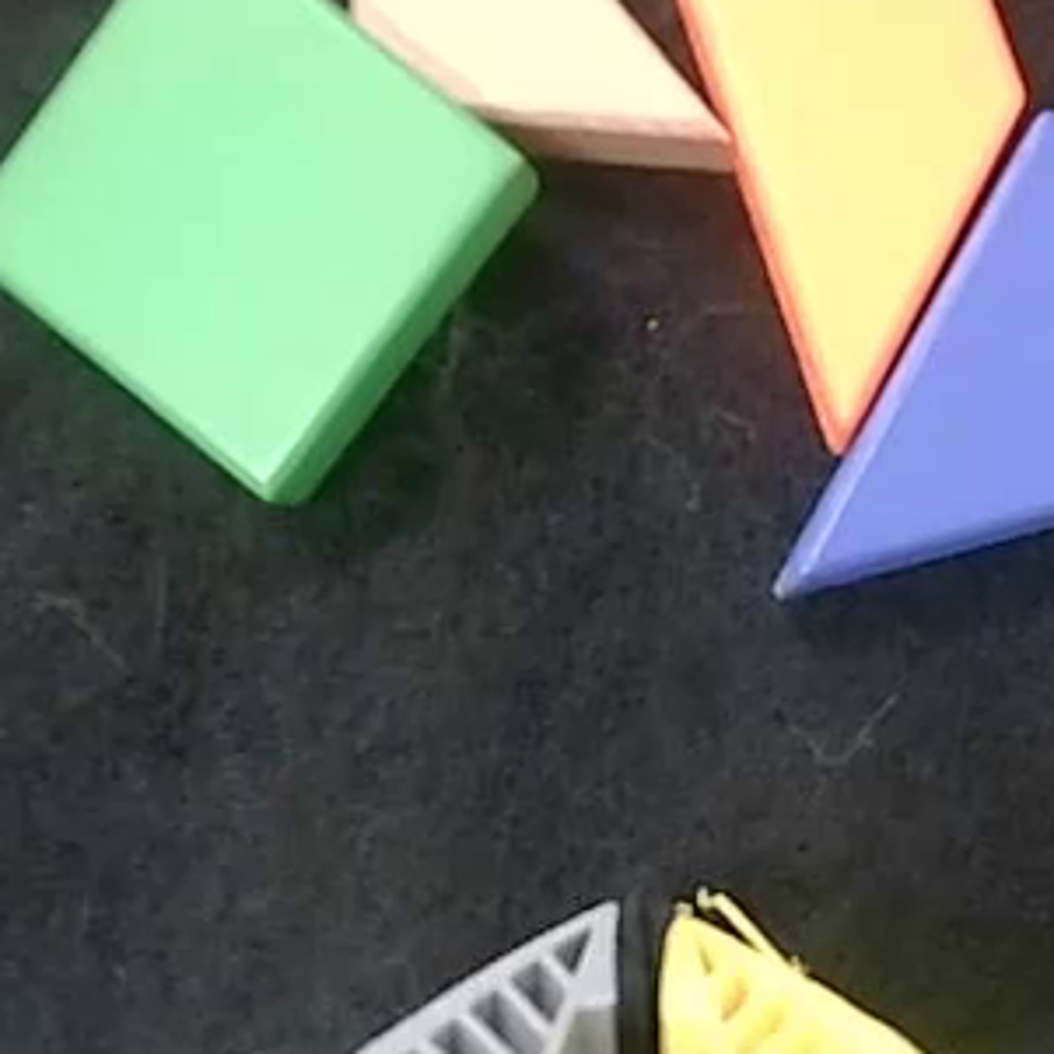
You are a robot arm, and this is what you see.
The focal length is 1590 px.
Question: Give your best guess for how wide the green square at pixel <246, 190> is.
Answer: 1.4 inches

